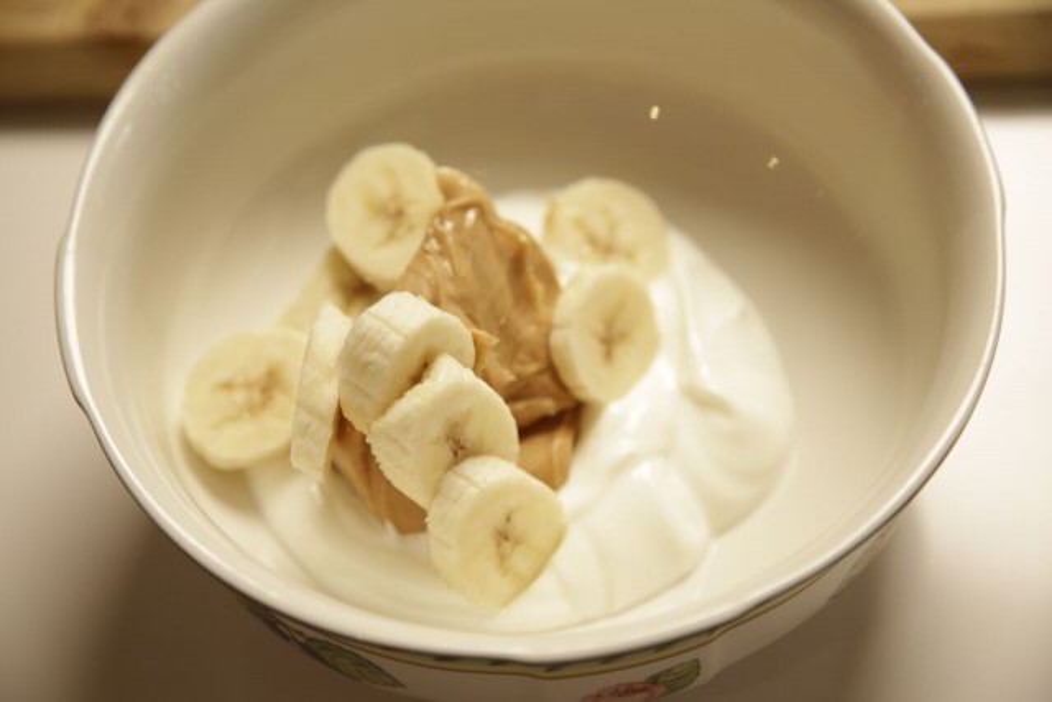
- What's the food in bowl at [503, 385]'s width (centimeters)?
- Just about 12.1 centimeters.
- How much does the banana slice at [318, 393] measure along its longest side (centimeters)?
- Around 3.2 centimeters, longest side.
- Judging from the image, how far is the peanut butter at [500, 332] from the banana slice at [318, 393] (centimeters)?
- Approximately 5.0 centimeters.
